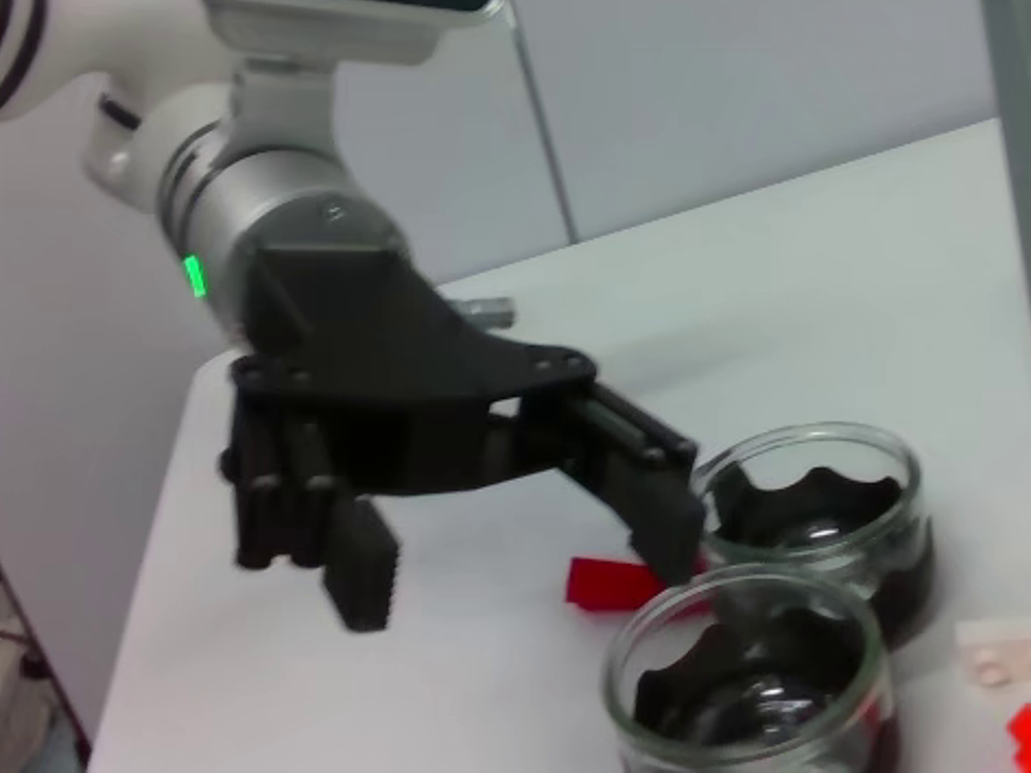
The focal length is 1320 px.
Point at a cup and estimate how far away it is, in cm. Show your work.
Position in the image: (750, 669)
Edge pixels: (606, 669), (887, 669)
Size in pixels = 887 - 606 = 281 px
Real size ~ 7.7 cm
Depth = focal length * real size / size in pixels = 1320 * 7.7 / 281 = 36.2 cm
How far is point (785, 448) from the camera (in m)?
0.461
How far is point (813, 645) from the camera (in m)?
0.378
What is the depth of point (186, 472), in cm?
65.8
